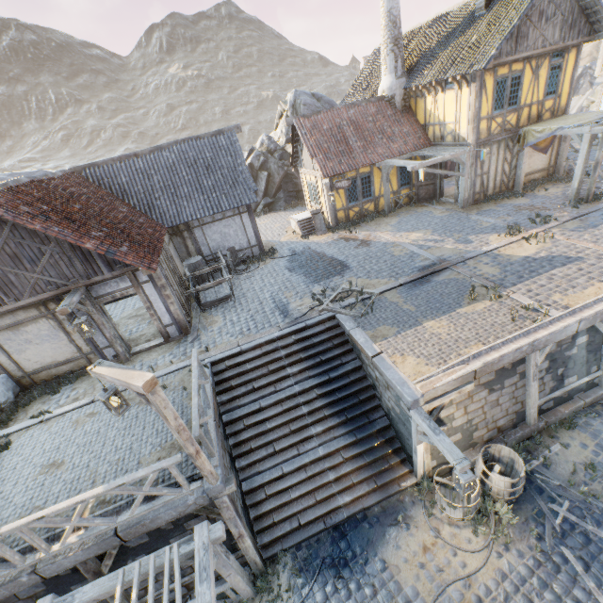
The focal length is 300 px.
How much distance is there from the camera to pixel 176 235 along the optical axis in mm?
14453

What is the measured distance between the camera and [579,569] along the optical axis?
20.7ft

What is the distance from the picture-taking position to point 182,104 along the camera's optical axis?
71.6 metres

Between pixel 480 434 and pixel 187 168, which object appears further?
pixel 187 168

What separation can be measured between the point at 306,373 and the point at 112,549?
588 centimetres

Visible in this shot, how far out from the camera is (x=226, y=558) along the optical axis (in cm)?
602

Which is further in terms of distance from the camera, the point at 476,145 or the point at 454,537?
the point at 476,145

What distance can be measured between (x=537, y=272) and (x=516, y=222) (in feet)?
12.8

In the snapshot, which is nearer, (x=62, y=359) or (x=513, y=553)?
(x=513, y=553)

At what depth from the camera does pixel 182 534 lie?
6.48 m

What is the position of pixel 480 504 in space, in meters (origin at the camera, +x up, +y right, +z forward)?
(-5.07, 4.46, 7.53)

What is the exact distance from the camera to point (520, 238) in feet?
38.5

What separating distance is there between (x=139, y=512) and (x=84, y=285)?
6491mm

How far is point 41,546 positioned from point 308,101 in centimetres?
2631

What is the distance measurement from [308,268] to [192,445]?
9514mm

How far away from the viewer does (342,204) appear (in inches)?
660

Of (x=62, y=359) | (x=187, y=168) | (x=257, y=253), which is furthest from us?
(x=257, y=253)

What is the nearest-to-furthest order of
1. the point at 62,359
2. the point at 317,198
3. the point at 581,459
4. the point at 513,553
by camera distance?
the point at 513,553
the point at 581,459
the point at 62,359
the point at 317,198

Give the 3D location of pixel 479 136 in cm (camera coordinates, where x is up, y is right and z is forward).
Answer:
(776, 833, 1415)

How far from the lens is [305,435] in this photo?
28.4 feet

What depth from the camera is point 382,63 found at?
53.6 feet

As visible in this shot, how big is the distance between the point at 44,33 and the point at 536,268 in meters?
121

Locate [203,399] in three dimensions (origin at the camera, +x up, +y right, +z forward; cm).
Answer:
(-266, -266, 816)
